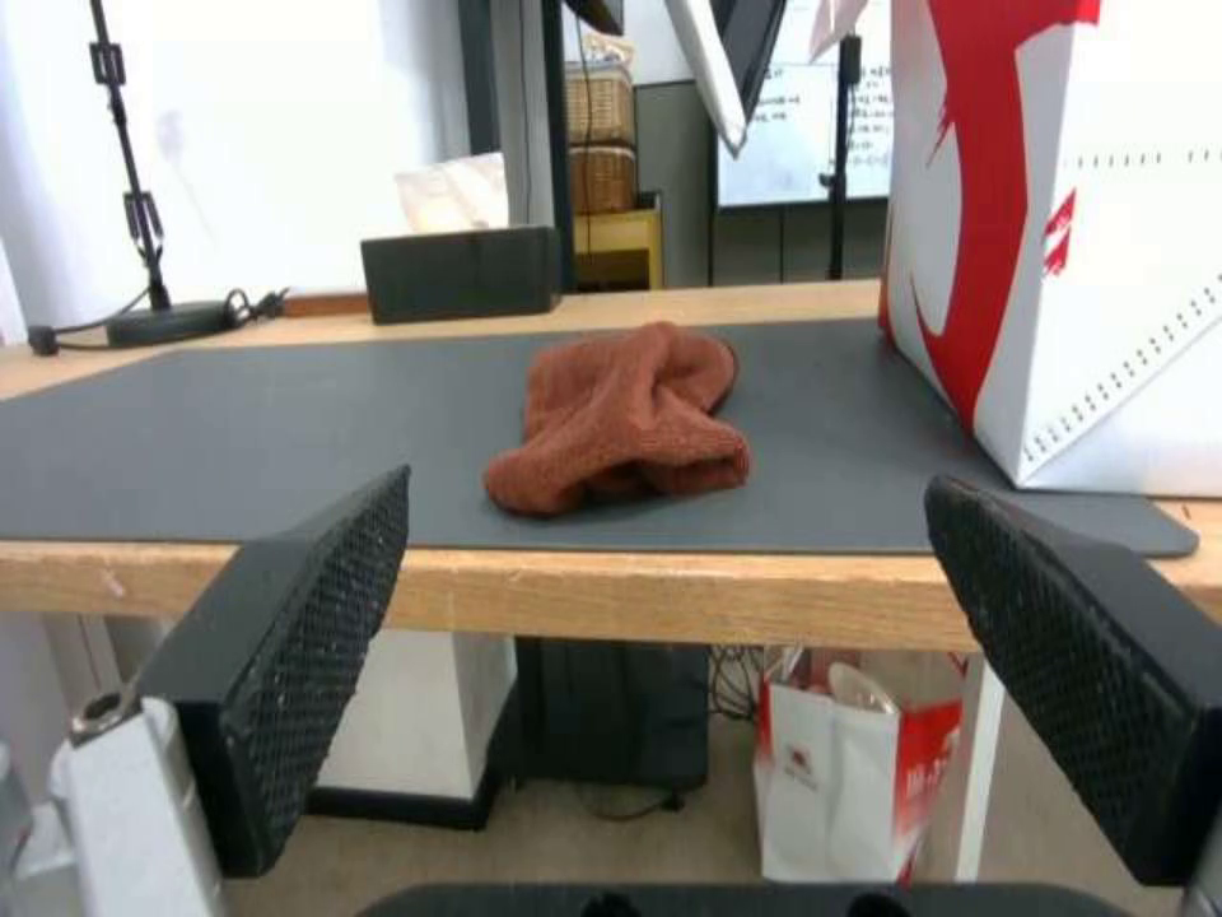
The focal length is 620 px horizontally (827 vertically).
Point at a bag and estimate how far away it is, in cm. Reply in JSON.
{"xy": [850, 755], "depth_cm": 94.9}
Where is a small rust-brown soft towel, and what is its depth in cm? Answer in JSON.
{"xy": [621, 428], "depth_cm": 25.4}
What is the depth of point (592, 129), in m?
2.228
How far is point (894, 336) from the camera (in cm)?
45.3
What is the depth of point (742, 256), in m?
2.543
